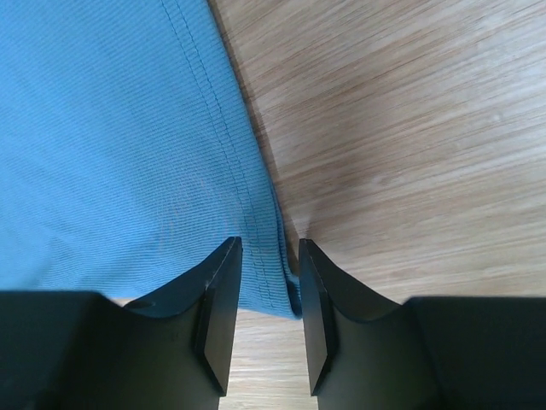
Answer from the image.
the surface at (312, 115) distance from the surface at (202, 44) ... 4.9 cm
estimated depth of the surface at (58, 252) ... 22.4 cm
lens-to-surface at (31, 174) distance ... 19.4 cm
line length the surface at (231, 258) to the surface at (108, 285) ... 14.4 cm
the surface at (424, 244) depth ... 13.5 cm
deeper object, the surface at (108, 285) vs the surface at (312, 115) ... the surface at (108, 285)
